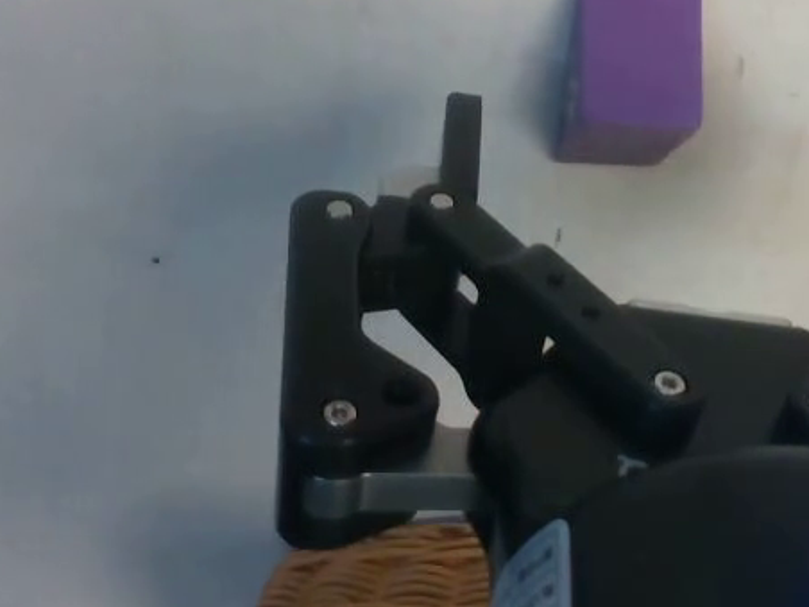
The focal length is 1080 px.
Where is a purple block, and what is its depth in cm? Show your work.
Location: (632, 111)
Edges: (573, 54), (700, 64)
Span in the image = √((700 - 573)² + (64 - 54)²) = 127 px
True span ≈ 2.9 cm
Depth = focal length · true span / span in the image = 1080 · 2.9 / 127 = 24.7 cm
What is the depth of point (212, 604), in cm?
41.3
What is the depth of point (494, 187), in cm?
29.7
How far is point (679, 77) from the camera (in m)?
0.250
